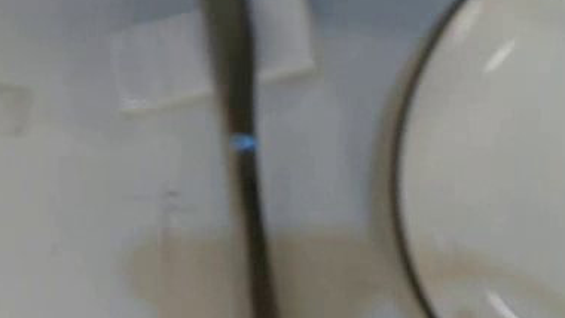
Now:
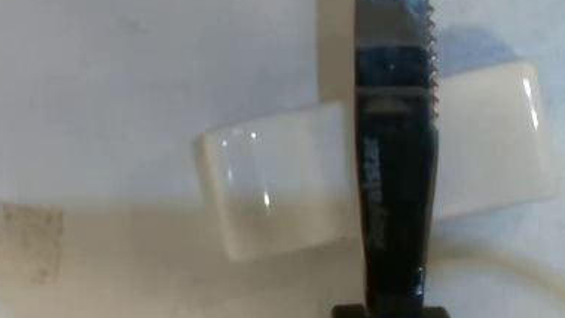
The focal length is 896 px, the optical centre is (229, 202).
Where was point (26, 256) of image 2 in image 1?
[9, 116]
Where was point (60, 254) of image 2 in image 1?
[30, 114]
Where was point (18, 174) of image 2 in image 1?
[4, 64]
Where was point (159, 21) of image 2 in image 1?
out of view
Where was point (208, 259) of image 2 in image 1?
[119, 115]
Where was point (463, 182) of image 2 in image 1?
[258, 58]
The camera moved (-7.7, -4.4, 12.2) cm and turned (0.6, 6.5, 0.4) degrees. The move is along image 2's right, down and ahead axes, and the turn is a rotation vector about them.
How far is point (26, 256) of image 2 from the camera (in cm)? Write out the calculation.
In image 1: (9, 116)
Lens distortion: small
With the camera's turn undone = (9, 116) rotated by (-0.6, -6.5, -0.4) degrees = (-103, 125)
Shift in y = 125 - 256 = -131 px
Pixels from centre = 125 - 202 = -77 px
Depth = (focal length * move down - pixels from centre * move ahead) / shift = (896 * (-4.4) - (-77) * 12.2) / (-131) = (-3942.4 - (-939.4)) / (-131) = -3003 / (-131) = 22.9 cm
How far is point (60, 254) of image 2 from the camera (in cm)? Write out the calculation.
In image 1: (30, 114)
Lens distortion: small
With the camera's turn undone = (30, 114) rotated by (-0.6, -6.5, -0.4) degrees = (-80, 123)
Shift in x = -80 - 60 = -140 px
Pixels from centre = -80 - 229 = -309 px
Depth = (focal length * move right - pixels from centre * move ahead) / shift = (896 * (-7.7) - (-309) * 12.2) / (-140) = (-6899.2 - (-3769.8)) / (-140) = -3129.4 / (-140) = 22.4 cm
